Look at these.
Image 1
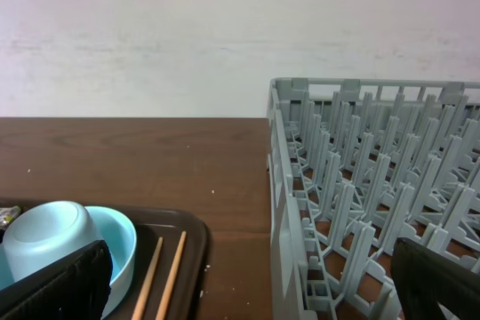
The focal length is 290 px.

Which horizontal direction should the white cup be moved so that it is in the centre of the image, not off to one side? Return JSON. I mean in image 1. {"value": "right"}
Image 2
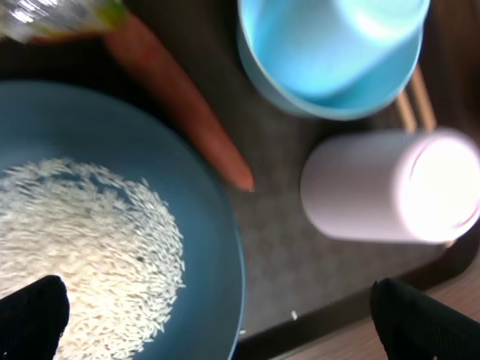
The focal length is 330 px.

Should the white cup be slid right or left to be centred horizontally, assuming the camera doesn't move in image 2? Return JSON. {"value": "left"}
